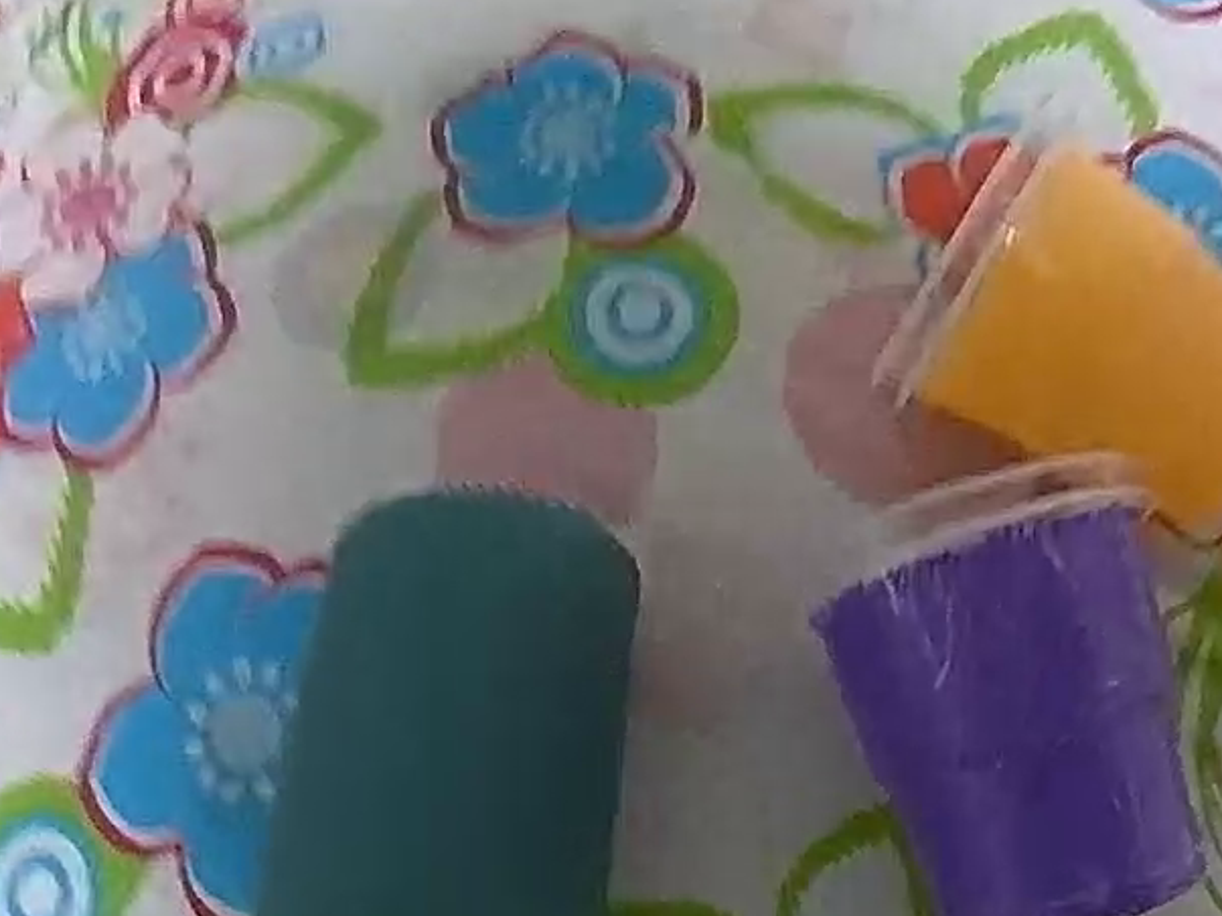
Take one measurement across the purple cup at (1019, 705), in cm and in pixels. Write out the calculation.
Actual span ≈ 5.9 cm
Edge pixels: (861, 743), (1172, 670)
Span in the image = √((1172 − 861)² + (743 − 670)²) = 319 px
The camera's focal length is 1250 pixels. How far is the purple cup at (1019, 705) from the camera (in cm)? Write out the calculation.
Distance = focal length × actual span ÷ span in the image = 1250 × 5.9 ÷ 319 = 23.1 cm
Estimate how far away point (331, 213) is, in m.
0.32
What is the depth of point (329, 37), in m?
0.35
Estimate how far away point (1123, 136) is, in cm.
33.3
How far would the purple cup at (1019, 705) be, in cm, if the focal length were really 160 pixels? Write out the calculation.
Distance = focal length × actual span ÷ span in the image = 160 × 5.9 ÷ 319 = 3.0 cm
